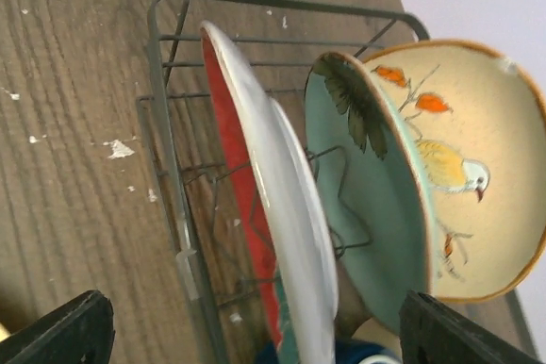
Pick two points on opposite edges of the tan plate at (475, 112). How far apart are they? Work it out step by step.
Real size ≈ 16.5 cm
Opposite edges: (443, 41), (517, 284)
Apparent size = √((517 - 443)² + (284 - 41)²) = 254 px
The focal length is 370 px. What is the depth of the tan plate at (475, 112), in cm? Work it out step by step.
Distance = focal length · real size / apparent size = 370 · 16.5 / 254 = 24.0 cm
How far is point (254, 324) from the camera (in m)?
0.300
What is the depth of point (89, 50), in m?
0.287
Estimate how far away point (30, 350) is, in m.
0.063
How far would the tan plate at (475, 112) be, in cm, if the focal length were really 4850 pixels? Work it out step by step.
Distance = focal length · real size / apparent size = 4850 · 16.5 / 254 = 315.1 cm
